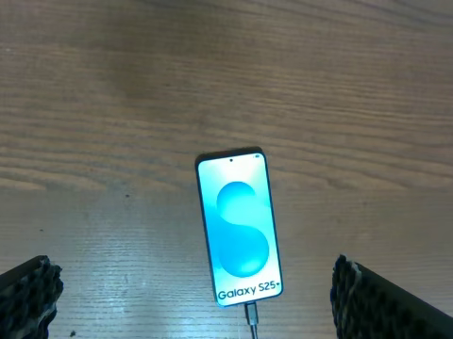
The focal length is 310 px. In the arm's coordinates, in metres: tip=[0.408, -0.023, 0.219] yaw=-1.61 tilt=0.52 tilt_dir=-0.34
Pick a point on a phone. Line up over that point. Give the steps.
Phone: pixel (237, 208)
Going straight down, the gripper lands at: (161, 209)
Error right in the image ≈ 0.078 m
Error up in the image ≈ 0.001 m
Image right, in the arm's axes = (cos(yaw), sin(yaw)) = (cos(-1.61), sin(-1.61)) = (-0.039, -0.999)
Image up, in the arm's axes = (-sin(yaw), cos(yaw)) = (0.999, -0.039)
Move = error right × image right + error up × image up = 0.078 × (-0.039, -0.999) + 0.001 × (0.999, -0.039) = (-0.002, -0.078) m
New position = tip + move = (0.408, -0.023) + (-0.002, -0.078) = (0.406, -0.101) m
Distance to move = √((-0.002)² + (-0.078)²) = 0.078 m
Lined up before moving (within 0.02 m)? 0.078 ≥ 0.02, so no
